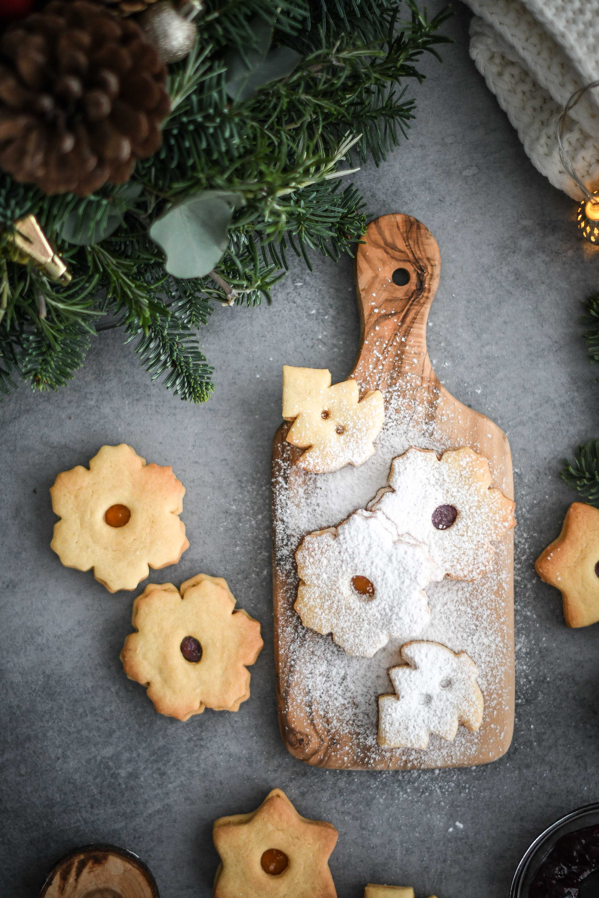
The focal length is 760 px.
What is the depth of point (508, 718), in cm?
34.1
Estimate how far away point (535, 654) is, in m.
0.350
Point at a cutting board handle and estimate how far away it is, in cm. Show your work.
Location: (395, 301)
Edge pixels: (390, 387), (400, 215)
Apparent span = √((400 − 390)² + (387 − 215)²) = 172 px
Actual span ≈ 7.7 cm
Depth = focal length × actual span / apparent span = 760 × 7.7 / 172 = 34.0 cm
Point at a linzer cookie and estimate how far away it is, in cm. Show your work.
Location: (118, 518)
Edge pixels: (72, 470), (165, 565)
Apparent span = √((165 − 72)² + (565 − 470)²) = 133 px
Actual span ≈ 5.8 cm
Depth = focal length × actual span / apparent span = 760 × 5.8 / 133 = 33.1 cm
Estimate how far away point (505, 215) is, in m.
0.350
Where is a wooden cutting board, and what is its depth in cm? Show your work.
Location: (322, 502)
Edge pixels: (380, 767), (398, 215)
Apparent span = √((398 − 380)² + (767 − 215)²) = 552 px
Actual span ≈ 24.6 cm
Depth = focal length × actual span / apparent span = 760 × 24.6 / 552 = 33.9 cm
